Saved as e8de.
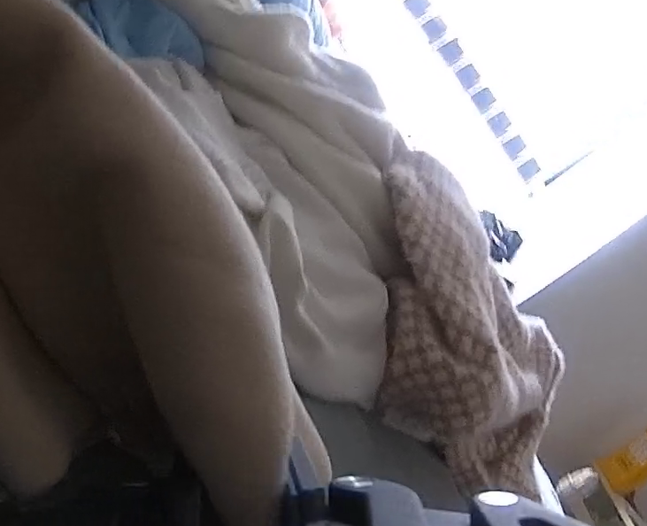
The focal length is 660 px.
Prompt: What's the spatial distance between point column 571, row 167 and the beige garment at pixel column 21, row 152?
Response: Approximately 2.96 m

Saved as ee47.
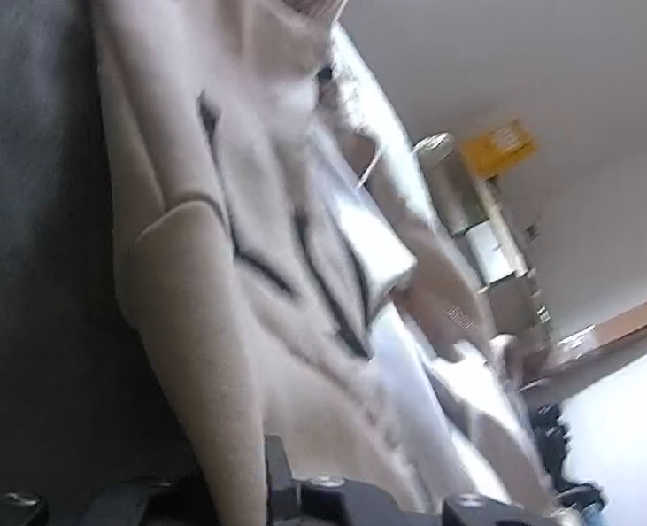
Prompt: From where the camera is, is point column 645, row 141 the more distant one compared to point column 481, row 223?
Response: Yes

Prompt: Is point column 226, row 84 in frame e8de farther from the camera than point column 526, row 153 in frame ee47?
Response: No

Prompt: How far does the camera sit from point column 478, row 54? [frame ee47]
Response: Approximately 2.49 m

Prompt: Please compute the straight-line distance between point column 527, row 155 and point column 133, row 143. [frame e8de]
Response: Approximately 2.88 m

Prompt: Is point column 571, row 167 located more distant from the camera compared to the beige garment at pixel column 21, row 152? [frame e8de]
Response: Yes

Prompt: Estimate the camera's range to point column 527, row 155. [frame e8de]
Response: Approximately 2.79 m

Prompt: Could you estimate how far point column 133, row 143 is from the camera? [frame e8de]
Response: Approximately 0.11 m

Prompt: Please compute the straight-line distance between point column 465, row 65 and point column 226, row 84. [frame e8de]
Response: Approximately 2.46 m

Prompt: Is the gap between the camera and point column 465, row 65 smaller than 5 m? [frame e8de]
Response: Yes

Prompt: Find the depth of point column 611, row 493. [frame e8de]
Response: Approximately 2.12 m

